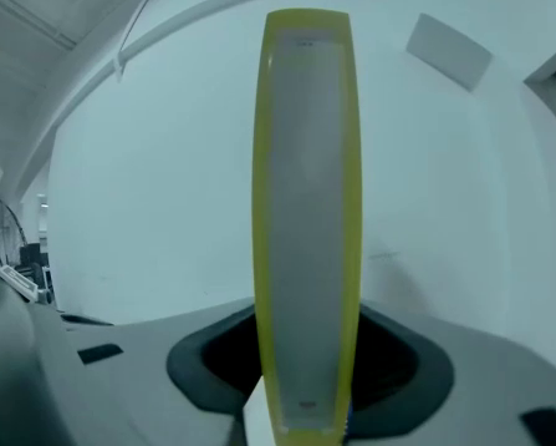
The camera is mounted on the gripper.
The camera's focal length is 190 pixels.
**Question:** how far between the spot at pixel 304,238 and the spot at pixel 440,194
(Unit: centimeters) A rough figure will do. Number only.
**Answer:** 46

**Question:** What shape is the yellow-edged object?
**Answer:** A long, narrow rectangle

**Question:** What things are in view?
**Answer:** A long yellow-edged object with a pale middle, dark gripper parts, a light surface, a white wall and some clutter at the far left.

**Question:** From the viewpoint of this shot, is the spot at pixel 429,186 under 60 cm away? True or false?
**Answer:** true

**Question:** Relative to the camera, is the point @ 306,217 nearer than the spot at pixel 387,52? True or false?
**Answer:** true

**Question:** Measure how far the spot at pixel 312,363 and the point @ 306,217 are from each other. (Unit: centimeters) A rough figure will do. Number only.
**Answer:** 6

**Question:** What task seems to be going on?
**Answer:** The gripper seems to be holding or handling a long yellow-edged object above a light surface.

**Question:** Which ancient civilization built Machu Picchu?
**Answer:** The Inca

